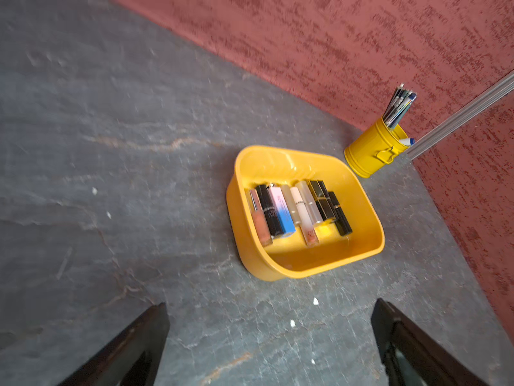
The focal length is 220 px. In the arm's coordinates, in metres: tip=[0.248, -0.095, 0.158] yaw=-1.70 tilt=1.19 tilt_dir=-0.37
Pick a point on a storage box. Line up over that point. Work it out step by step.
Storage box: at (263, 165)
Spot straight below the gripper: (185, 342)
Offset right in the picture ≈ 0.055 m
Offset up in the picture ≈ 0.204 m
Picture right, in the arm's axes = (cos(yaw), sin(yaw)) = (cos(-1.70), sin(-1.70)) = (-0.129, -0.992)
Picture up, in the arm's axes = (-sin(yaw), cos(yaw)) = (0.992, -0.129)
Move = offset right × picture right + offset up × picture up = 0.055 × (-0.129, -0.992) + 0.204 × (0.992, -0.129) = (0.195, -0.081) m
Target = tip + move = (0.248, -0.095) + (0.195, -0.081) = (0.443, -0.176) m
Length of the move = √(0.195² + (-0.081)²) = 0.211 m
Already lined up (within 0.02 m)? 0.211 ≥ 0.02, so no
